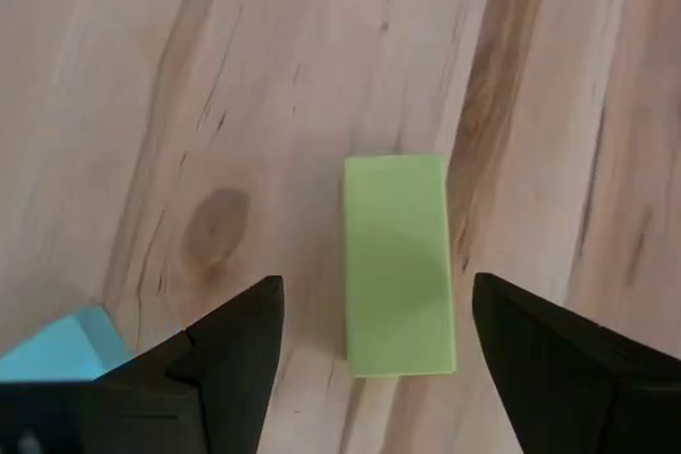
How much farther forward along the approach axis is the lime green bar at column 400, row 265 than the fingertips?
1.1 centimetres.
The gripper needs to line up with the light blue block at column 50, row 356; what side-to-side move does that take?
Left: 9.0 centimetres.
